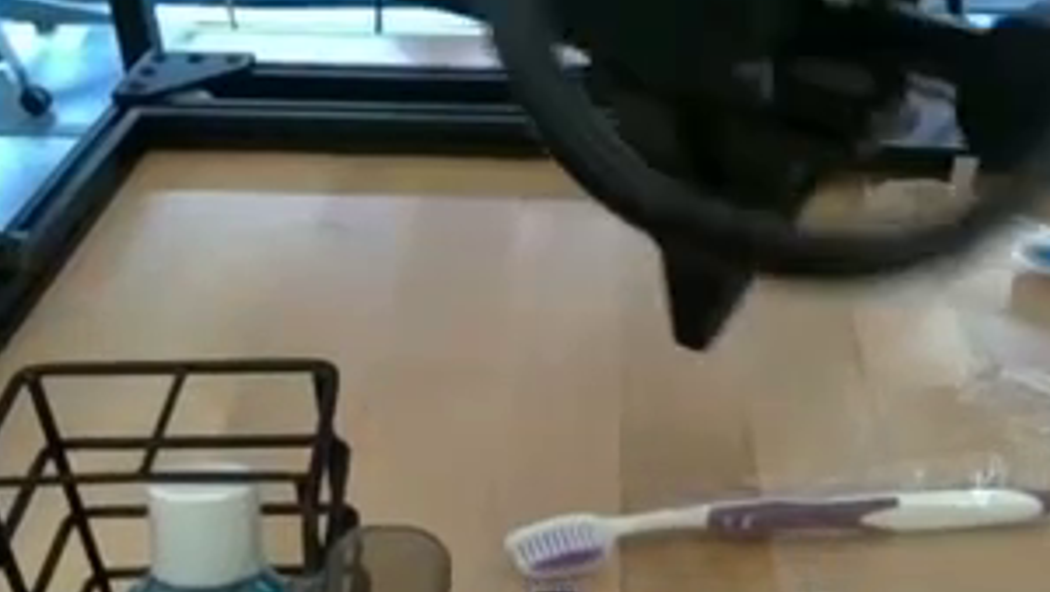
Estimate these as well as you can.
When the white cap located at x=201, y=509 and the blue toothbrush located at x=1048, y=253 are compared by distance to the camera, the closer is the white cap.
